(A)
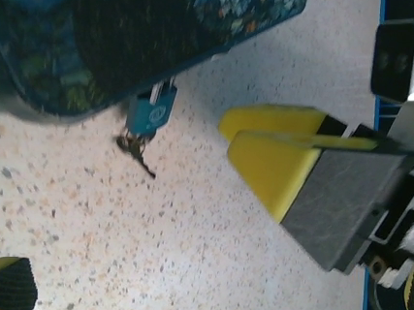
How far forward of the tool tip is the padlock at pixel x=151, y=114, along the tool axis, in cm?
10.7
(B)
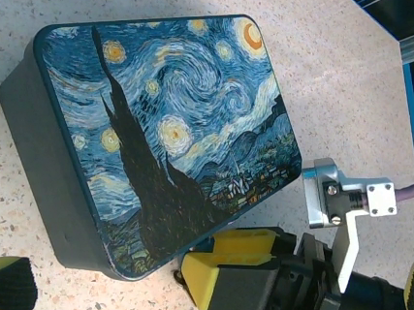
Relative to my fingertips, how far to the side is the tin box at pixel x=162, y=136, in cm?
3.0 to the left
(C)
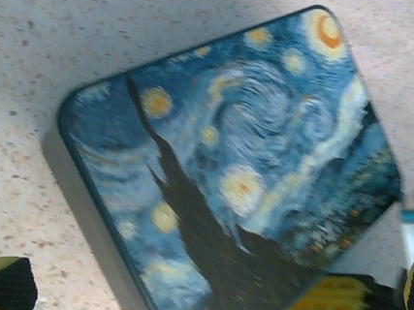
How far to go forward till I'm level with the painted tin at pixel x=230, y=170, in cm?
7.9
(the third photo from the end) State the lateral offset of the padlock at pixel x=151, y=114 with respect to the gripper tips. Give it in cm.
3.4 to the left
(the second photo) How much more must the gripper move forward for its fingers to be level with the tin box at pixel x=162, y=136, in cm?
11.7
